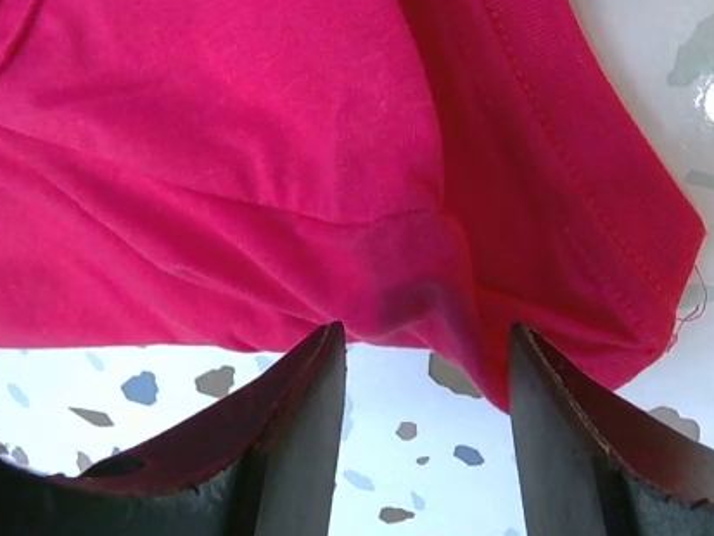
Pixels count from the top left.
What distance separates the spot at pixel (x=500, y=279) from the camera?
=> 16.6 cm
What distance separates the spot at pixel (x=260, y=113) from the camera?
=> 17.0 cm
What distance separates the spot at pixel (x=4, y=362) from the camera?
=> 26.5 cm
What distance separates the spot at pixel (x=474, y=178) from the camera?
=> 15.8 cm
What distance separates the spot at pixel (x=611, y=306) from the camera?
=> 15.9 cm
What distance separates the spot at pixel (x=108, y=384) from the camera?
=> 25.2 cm
